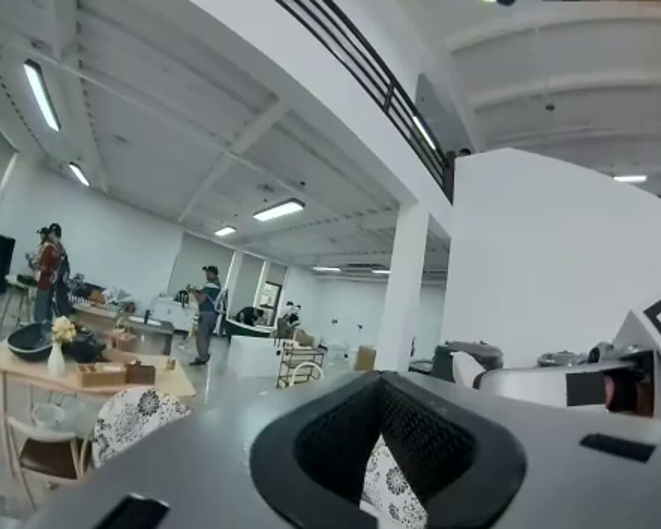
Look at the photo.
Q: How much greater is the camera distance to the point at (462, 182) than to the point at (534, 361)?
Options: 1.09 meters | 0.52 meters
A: 1.09 meters
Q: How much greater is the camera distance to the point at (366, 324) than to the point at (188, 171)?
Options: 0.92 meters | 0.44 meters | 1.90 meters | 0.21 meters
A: 1.90 meters
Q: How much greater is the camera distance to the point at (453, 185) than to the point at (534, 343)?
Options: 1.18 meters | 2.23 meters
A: 1.18 meters
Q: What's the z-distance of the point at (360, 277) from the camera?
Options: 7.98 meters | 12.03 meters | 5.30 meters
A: 5.30 meters
